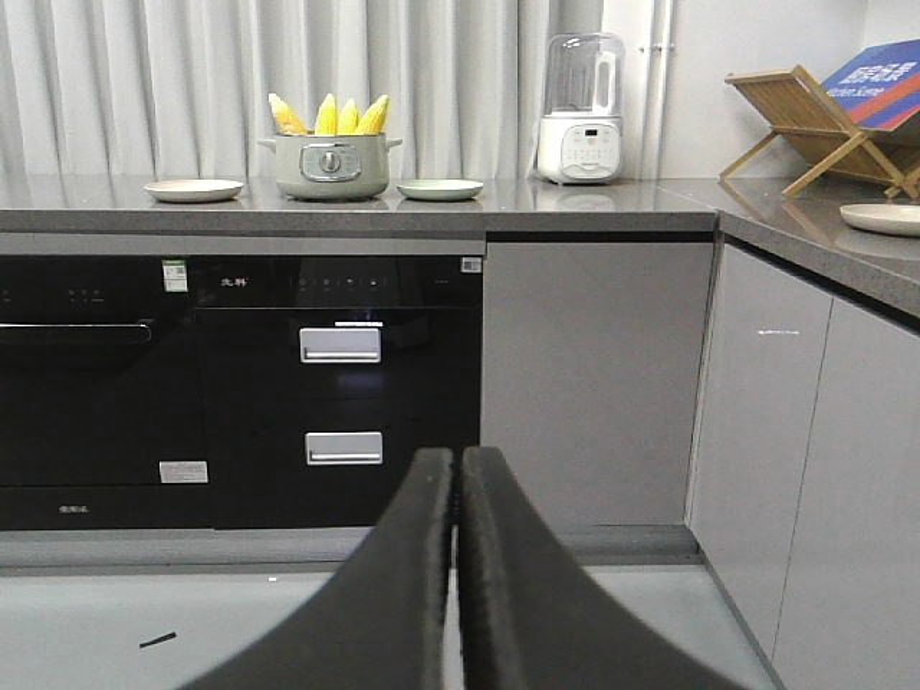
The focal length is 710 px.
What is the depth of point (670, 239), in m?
1.42
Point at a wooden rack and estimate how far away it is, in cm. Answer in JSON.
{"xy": [821, 128], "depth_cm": 158.7}
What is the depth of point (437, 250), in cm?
140.9
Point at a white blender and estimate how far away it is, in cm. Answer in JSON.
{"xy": [581, 108], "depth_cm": 181.1}
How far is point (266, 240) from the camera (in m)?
1.39
